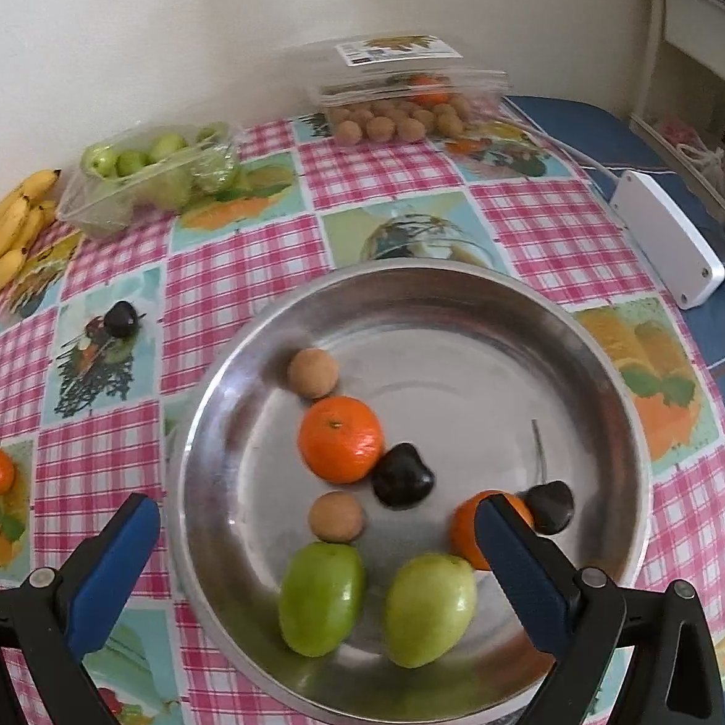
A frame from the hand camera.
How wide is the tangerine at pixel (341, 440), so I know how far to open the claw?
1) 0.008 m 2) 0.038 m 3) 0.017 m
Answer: 2
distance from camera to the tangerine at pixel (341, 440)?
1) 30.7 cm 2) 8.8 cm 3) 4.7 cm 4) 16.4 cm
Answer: 4
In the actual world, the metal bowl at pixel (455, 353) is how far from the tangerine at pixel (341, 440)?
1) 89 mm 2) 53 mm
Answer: 1
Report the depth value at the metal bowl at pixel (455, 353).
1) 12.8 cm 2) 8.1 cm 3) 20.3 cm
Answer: 3
